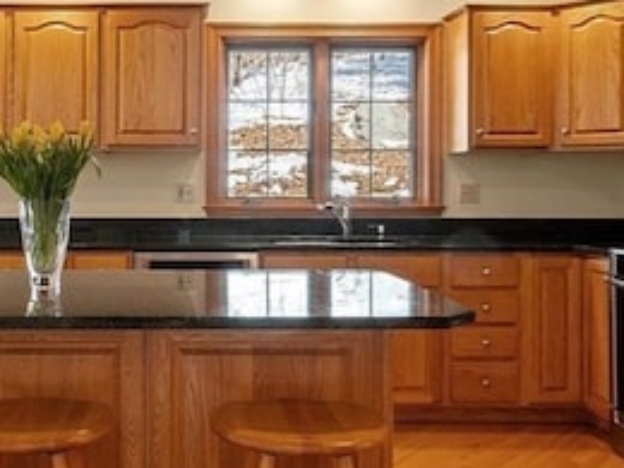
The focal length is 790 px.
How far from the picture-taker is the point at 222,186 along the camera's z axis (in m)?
4.56

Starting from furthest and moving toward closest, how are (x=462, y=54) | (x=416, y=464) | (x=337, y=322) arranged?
(x=462, y=54) > (x=416, y=464) > (x=337, y=322)

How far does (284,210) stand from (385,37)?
116cm

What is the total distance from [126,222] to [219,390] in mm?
2560

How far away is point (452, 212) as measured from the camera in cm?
471

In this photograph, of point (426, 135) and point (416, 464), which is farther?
point (426, 135)

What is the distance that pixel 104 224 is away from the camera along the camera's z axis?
4473mm

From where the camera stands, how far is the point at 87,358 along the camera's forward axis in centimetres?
205

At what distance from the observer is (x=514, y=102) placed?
434cm

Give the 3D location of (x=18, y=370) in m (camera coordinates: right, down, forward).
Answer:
(-0.78, 0.36, 2.04)

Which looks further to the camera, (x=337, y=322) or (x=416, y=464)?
(x=416, y=464)

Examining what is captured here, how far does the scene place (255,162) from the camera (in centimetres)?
462

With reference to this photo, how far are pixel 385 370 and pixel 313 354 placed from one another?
191 mm

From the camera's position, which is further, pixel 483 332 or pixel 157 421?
pixel 483 332

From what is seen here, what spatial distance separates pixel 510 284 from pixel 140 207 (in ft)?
6.74

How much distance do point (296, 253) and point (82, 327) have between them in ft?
7.54

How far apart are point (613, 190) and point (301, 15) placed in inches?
81.3

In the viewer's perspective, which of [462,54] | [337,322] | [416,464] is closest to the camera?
[337,322]

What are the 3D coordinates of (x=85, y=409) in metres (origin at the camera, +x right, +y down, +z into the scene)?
(-0.55, 0.42, 1.89)

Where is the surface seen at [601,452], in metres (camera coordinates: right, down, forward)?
(1.30, 0.99, 3.95)

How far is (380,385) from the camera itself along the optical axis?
7.04 feet

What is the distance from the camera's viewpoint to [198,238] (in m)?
4.50

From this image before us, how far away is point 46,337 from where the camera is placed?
6.64 ft
